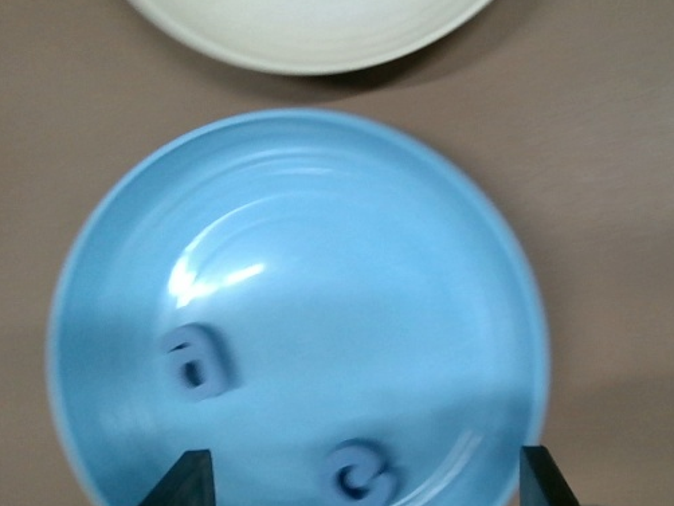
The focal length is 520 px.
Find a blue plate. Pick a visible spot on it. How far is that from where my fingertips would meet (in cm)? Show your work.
Where the fingertips would meet: pixel (369, 454), depth ≈ 16.4 cm
Blue plate: pixel (294, 297), depth ≈ 22.7 cm
Ahead = object depth − fingertip depth = 22.7 − 16.4 = 6.3 cm
Right of the fingertips ≈ -3.7 cm
Down from the fingertips ≈ -4.6 cm
Straight-line distance = √(ahead² + right² + down²) = √(6.3² + (-3.7)² + (-4.6)²) = 8.6 cm
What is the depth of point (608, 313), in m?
0.220
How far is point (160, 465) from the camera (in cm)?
22.9
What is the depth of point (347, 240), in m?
0.224
